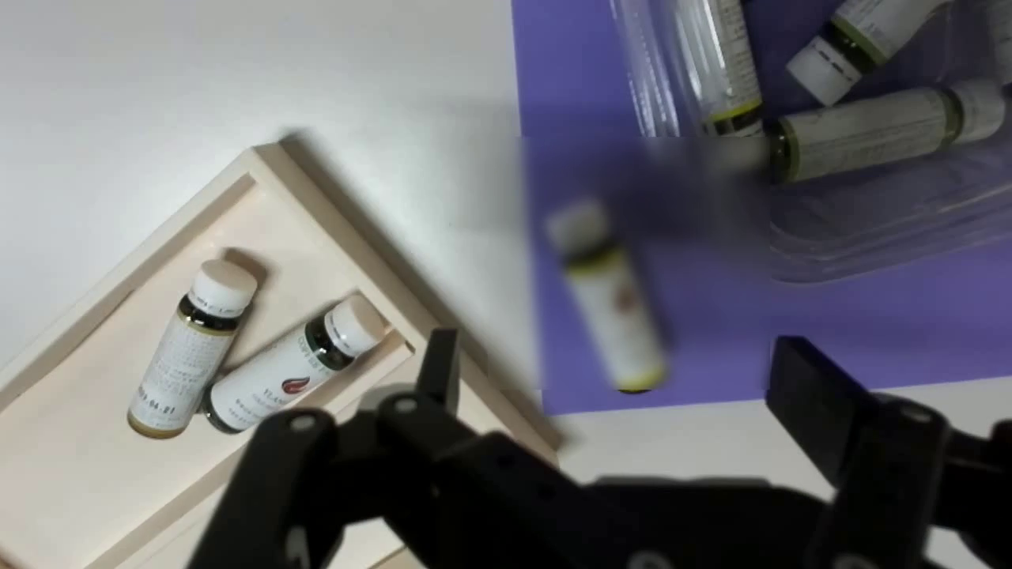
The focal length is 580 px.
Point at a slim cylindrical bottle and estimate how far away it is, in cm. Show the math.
Pixel: (894, 127)
Edges: (879, 97), (893, 161)
Apparent size = sqrt((893 - 879)^2 + (161 - 97)^2) = 66 px
Real size ≈ 2.3 cm
Depth = focal length * real size / apparent size = 580 * 2.3 / 66 = 20.2 cm
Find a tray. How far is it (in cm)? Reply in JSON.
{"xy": [107, 491], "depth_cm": 27.3}
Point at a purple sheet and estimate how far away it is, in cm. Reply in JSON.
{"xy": [911, 322], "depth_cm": 25.0}
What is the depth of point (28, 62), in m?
0.216
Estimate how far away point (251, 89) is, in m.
0.219
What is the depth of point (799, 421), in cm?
14.4
